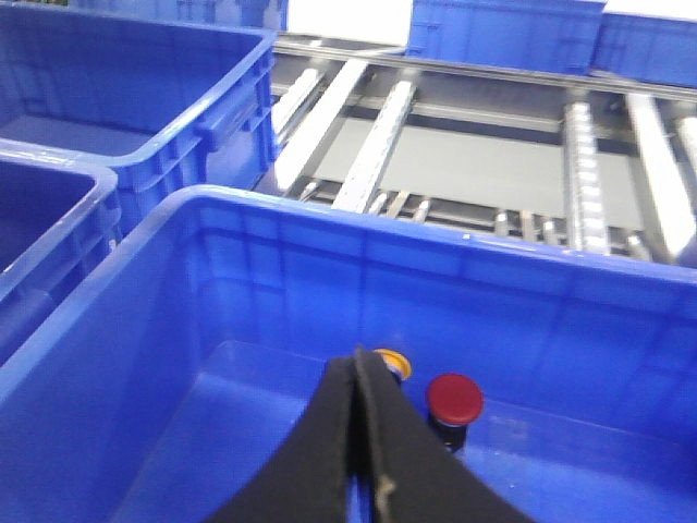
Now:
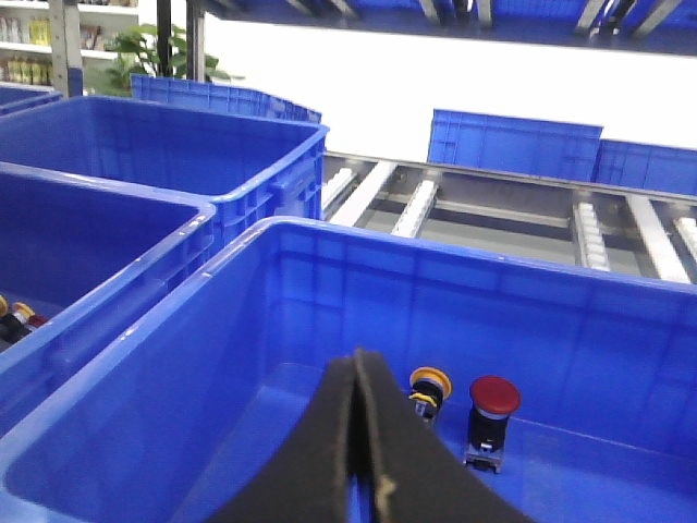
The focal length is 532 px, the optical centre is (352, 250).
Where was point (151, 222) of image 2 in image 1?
[45, 191]
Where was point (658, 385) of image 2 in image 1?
[643, 373]
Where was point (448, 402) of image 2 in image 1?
[408, 382]
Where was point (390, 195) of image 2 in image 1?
[362, 99]
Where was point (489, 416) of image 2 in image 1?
[447, 425]
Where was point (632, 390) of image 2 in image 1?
[612, 377]
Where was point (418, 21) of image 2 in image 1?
out of view
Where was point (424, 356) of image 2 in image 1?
[379, 338]
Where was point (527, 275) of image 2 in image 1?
[495, 260]
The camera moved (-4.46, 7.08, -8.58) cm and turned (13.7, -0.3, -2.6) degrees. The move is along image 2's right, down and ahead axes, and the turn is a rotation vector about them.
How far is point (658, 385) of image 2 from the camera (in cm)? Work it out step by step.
In image 1: (643, 373)
Lens distortion: small
Without the rotation = (643, 373) rotated by (-13.7, 0.3, 2.6) degrees = (665, 534)
Shift in y = 534 - 385 = 149 px
Pixels from centre = 534 - 250 = 284 px
Depth = (focal length * move down - pixels from centre * move ahead) / shift = (532 * 7.08 - 284 * (-8.58)) / 149 = (3766.56 - (-2436.72)) / 149 = 6203.28 / 149 = 41.6 cm
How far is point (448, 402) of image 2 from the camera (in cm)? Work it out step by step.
In image 1: (408, 382)
Lens distortion: small
Without the rotation = (408, 382) rotated by (-13.7, 0.3, 2.6) degrees = (407, 531)
Shift in y = 531 - 402 = 129 px
Pixels from centre = 531 - 250 = 281 px
Depth = (focal length * move down - pixels from centre * move ahead) / shift = (532 * 7.08 - 281 * (-8.58)) / 129 = (3766.56 - (-2410.98)) / 129 = 6177.54 / 129 = 47.9 cm
